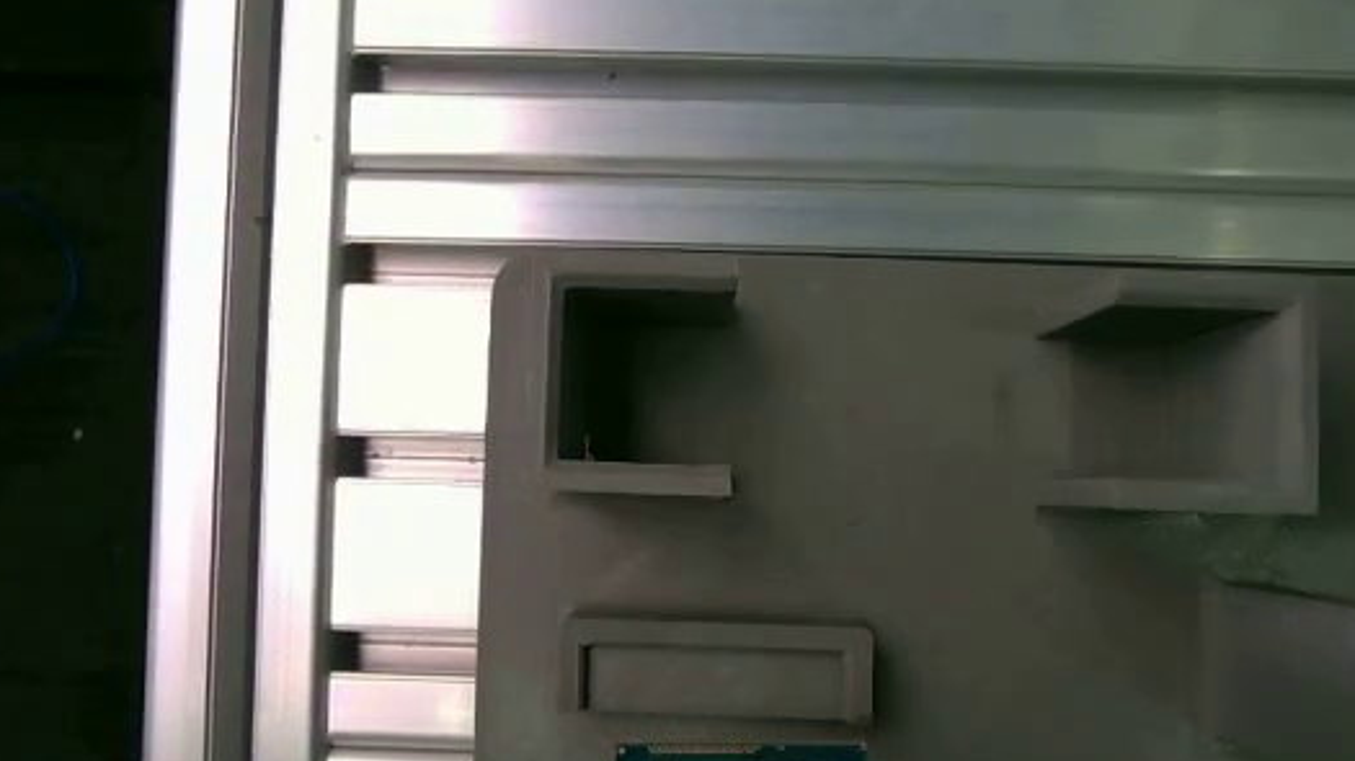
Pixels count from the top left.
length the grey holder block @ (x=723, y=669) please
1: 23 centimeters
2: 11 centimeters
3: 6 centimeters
3

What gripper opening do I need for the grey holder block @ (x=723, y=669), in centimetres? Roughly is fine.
2 centimeters.

